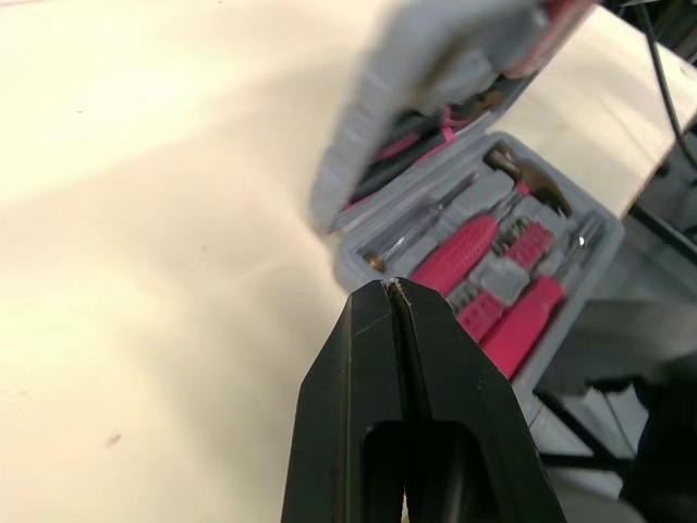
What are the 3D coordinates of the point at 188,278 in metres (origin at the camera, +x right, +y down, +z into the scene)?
(-0.078, 0.008, 0.205)

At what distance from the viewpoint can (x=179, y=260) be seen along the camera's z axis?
0.686 ft

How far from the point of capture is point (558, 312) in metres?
0.247

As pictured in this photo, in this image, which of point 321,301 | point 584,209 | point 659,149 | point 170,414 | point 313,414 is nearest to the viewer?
point 313,414

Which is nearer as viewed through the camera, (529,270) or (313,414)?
(313,414)

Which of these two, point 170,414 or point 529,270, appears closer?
point 170,414

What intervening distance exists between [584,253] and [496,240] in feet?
0.213

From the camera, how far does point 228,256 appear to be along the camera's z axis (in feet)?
0.717

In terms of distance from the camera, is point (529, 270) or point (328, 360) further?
point (529, 270)

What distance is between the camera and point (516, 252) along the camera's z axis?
0.265 m

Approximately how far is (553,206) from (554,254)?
0.138 feet

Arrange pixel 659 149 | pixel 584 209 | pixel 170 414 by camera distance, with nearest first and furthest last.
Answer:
1. pixel 170 414
2. pixel 584 209
3. pixel 659 149

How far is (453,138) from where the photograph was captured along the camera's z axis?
29.5 cm

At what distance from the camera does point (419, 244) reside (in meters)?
0.252

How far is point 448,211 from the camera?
269mm

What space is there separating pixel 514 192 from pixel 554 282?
0.246ft

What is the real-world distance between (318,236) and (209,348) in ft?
0.281

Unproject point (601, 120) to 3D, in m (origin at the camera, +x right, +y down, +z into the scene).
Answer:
(0.253, -0.144, 0.436)

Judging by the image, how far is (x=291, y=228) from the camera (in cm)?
23.9

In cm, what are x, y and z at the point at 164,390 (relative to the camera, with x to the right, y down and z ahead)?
(-7.6, 5.2, 17.3)

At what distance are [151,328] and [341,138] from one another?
11.6 centimetres

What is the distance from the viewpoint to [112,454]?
0.156 metres

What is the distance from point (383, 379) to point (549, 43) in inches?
7.95
